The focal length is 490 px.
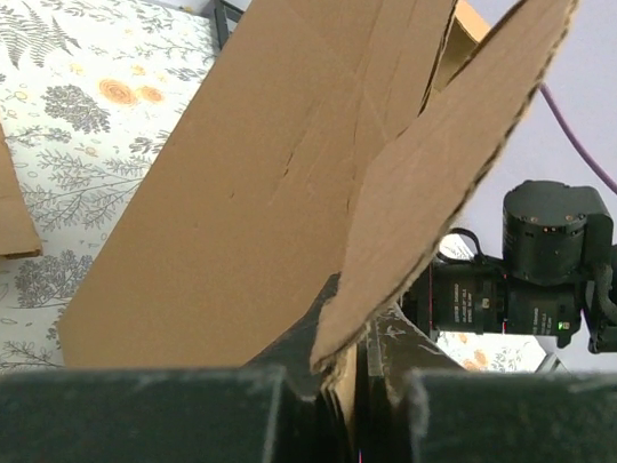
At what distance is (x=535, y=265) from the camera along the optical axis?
1.041ft

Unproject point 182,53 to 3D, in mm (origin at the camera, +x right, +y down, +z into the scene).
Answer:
(-163, -233, 659)

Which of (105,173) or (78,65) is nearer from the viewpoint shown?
(105,173)

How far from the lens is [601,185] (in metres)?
0.702

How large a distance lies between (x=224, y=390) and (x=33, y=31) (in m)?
0.590

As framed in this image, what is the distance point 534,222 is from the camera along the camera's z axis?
0.301 metres

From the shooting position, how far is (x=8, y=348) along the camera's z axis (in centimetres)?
32.9

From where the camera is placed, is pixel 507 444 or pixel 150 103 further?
pixel 150 103

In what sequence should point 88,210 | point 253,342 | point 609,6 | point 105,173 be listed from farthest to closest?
point 609,6 → point 105,173 → point 88,210 → point 253,342

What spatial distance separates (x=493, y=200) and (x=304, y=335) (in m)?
0.788

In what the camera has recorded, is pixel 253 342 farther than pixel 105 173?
No

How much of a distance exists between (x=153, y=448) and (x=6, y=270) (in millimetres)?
381

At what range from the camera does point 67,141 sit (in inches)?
18.06

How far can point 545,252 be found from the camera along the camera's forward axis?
1.012 ft

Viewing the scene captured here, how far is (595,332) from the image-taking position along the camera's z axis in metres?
0.328

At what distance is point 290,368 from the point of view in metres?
0.080

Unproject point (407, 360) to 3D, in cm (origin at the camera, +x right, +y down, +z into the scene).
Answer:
(1.7, 2.2, 8.1)

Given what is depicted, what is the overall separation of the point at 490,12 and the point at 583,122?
238 mm

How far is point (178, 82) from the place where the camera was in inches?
24.16

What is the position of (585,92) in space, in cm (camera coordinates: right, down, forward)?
(42.1, -21.3, 69.8)

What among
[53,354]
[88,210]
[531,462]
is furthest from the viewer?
[88,210]

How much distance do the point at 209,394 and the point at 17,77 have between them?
52.5 centimetres
